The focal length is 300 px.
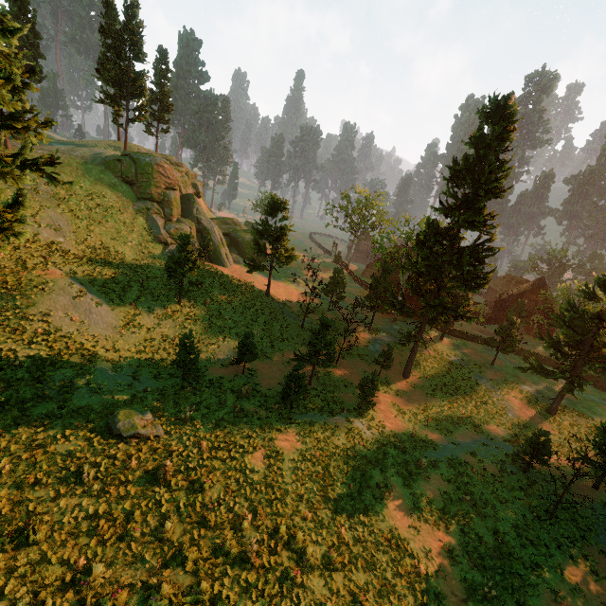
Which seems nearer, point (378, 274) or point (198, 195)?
point (378, 274)

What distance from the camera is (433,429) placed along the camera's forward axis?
24.7 metres

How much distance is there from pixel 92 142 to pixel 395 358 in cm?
4890

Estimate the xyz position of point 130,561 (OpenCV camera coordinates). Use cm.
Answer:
(-531, 796, 931)

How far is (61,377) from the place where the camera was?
49.2 feet

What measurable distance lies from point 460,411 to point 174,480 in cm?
2509

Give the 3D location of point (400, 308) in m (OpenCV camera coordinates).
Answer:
(9.46, 0.51, 29.53)

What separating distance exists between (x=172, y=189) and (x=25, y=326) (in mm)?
24682

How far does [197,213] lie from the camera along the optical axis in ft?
132

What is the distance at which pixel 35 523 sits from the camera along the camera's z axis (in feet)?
30.5

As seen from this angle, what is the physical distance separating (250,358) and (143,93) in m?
37.9

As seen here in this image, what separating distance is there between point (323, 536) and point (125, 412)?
33.7 feet

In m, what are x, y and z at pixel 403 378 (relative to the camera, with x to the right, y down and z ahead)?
(10.32, 7.70, 31.00)

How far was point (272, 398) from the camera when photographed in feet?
70.5

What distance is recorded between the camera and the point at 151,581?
8.71 m

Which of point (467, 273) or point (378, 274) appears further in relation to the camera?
point (378, 274)

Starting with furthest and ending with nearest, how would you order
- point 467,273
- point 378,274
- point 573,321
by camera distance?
point 378,274 → point 573,321 → point 467,273

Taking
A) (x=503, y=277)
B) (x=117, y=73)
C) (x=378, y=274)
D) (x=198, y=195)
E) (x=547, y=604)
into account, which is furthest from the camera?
(x=503, y=277)

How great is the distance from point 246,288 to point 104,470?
25678 mm

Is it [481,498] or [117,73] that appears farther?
[117,73]

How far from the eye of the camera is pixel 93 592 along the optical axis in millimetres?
8164

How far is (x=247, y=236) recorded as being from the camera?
47656 mm

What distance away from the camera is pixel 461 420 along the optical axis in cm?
2656
